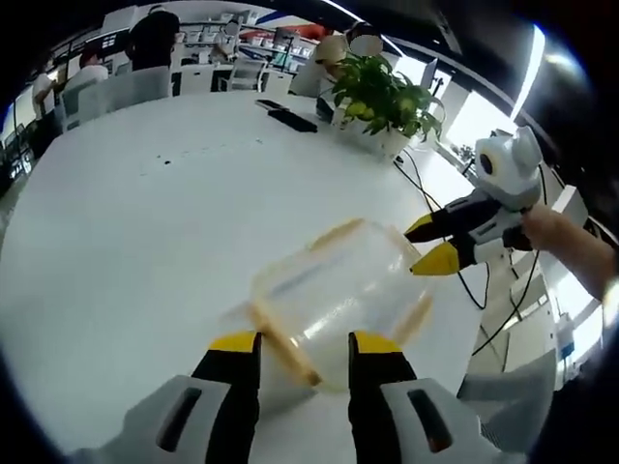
foreground pick, the potted plant located at (382,102) vs the spot at pixel (186,235):
the spot at pixel (186,235)
the white counter located at (144,222)/the spot at pixel (387,133) closer to camera:
the white counter located at (144,222)
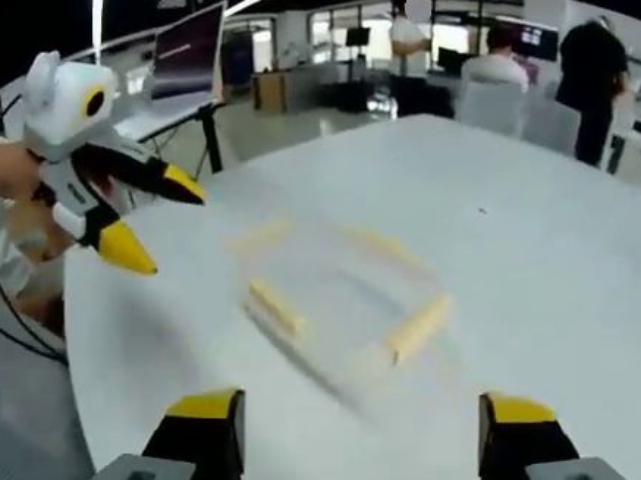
foreground pick, the spot at pixel (451,143) vs the spot at pixel (112,385):
the spot at pixel (112,385)
the container located at (343,291)/the spot at pixel (393,182) closer to camera:
the container located at (343,291)
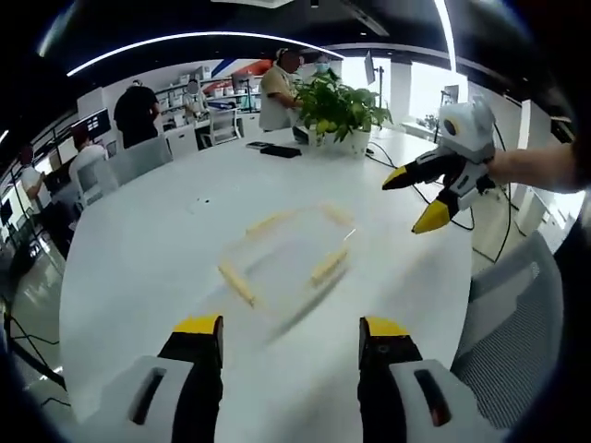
foreground pick, the spot at pixel (307,306) vs the white round table located at (138,249):
the spot at pixel (307,306)
the potted plant located at (342,111)/the spot at pixel (280,78) closer to camera:
the potted plant located at (342,111)
